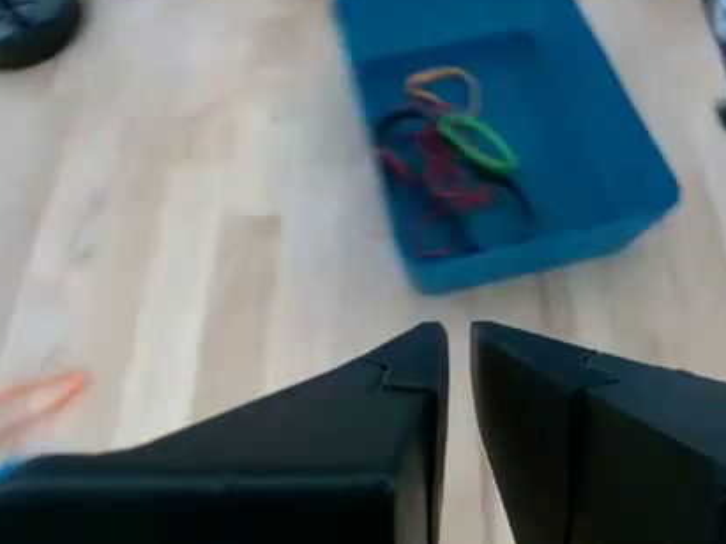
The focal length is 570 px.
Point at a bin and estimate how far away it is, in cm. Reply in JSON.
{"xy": [578, 89], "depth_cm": 47.4}
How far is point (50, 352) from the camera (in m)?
0.393
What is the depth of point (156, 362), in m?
0.387
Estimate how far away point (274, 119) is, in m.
0.481
